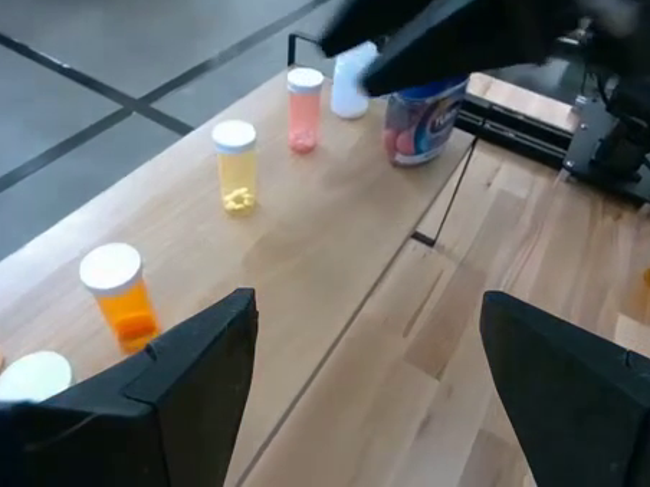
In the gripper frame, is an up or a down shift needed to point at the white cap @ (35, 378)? down
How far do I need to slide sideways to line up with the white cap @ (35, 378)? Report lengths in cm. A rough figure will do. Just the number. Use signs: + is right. -12
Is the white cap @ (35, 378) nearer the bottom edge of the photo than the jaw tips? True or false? True
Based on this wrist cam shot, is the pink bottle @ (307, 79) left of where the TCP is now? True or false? True
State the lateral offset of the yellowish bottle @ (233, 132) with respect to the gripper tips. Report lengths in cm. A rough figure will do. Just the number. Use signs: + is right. -7
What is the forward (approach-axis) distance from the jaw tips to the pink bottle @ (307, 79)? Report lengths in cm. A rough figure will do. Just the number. 26
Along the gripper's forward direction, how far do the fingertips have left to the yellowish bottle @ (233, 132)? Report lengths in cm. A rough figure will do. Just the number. 20
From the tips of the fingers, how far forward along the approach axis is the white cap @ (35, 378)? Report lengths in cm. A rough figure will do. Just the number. 5
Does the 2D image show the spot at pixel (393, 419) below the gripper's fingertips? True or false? True
